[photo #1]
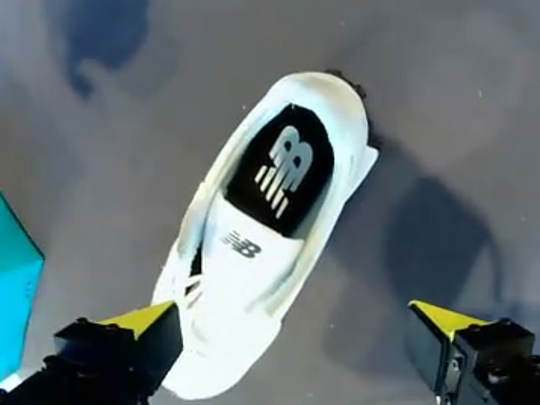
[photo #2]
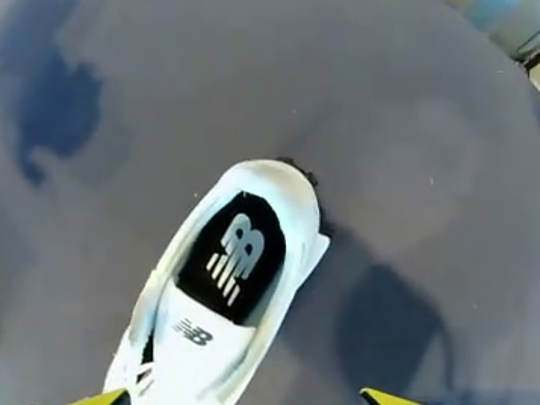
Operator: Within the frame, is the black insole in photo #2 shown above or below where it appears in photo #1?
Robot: below
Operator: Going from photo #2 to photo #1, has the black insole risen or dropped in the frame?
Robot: risen
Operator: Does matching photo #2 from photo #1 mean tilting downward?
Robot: no
